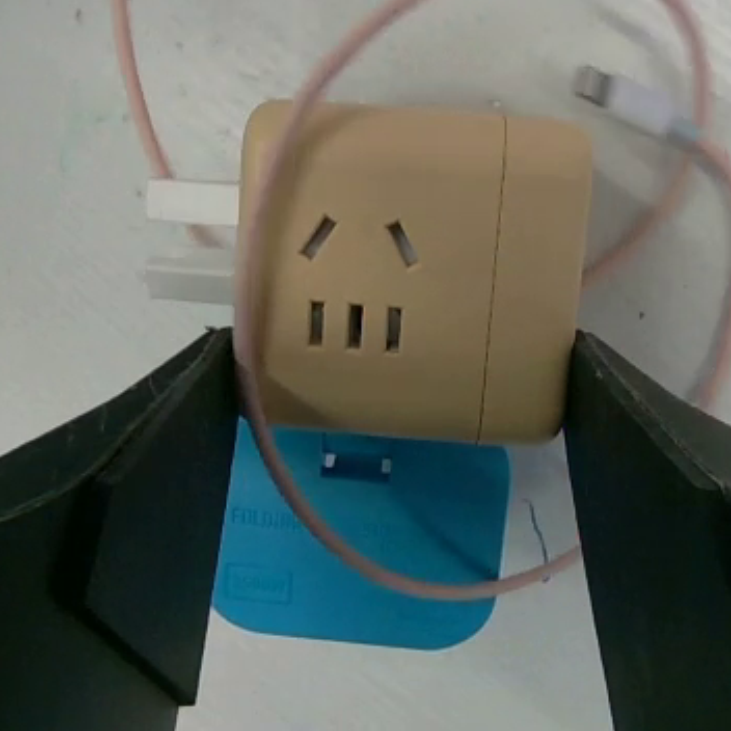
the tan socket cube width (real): 0.048 m.
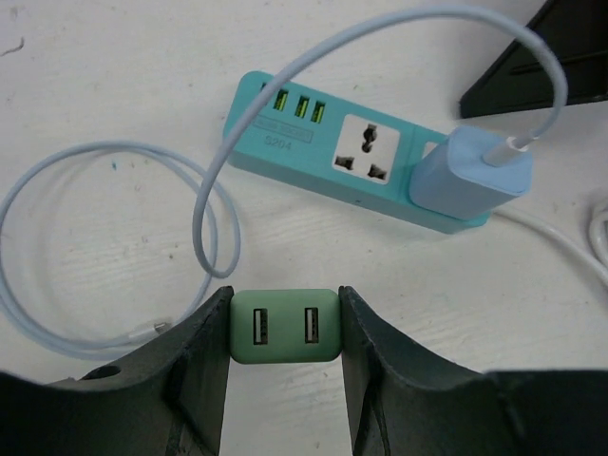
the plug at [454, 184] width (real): 0.050 m.
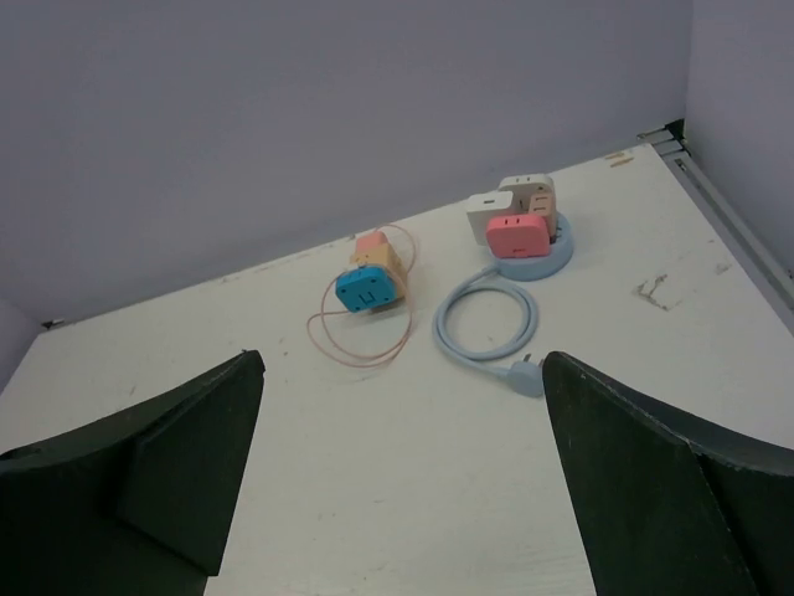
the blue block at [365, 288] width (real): 0.068 m.
